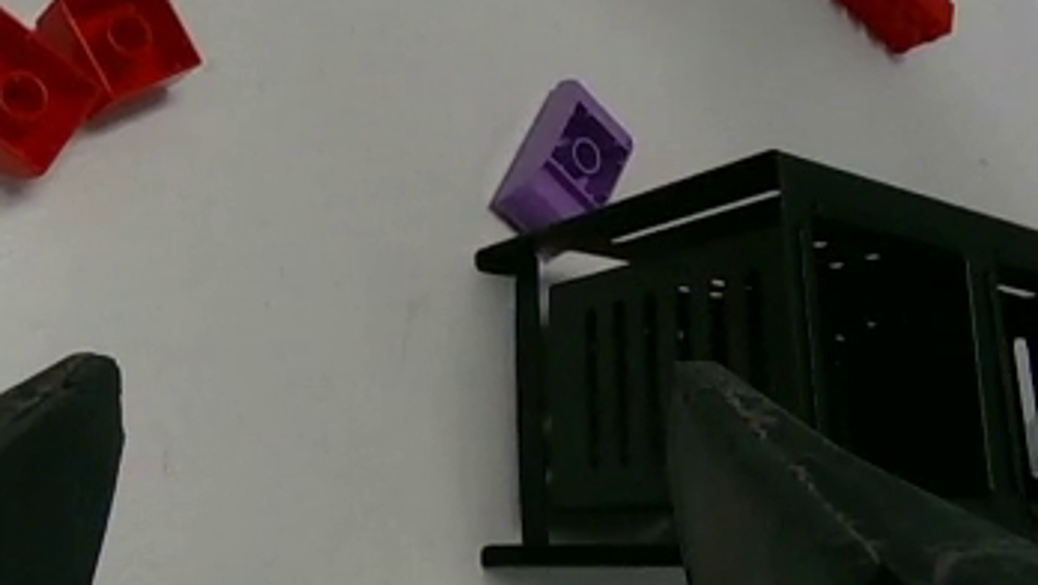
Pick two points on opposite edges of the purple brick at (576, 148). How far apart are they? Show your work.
Real size: about 5.4 cm
Opposite edges: (531, 230), (601, 105)
Size in pixels = sqrt((601 - 531)^2 + (230 - 105)^2) = 143 px
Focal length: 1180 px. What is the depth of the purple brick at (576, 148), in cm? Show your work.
Distance = focal length * real size / size in pixels = 1180 * 5.4 / 143 = 44.6 cm
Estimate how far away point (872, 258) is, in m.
0.360
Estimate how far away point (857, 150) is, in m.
0.572
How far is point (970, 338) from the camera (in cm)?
35.1
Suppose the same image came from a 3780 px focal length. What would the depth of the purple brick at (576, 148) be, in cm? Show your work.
Distance = focal length * real size / size in pixels = 3780 * 5.4 / 143 = 142.7 cm
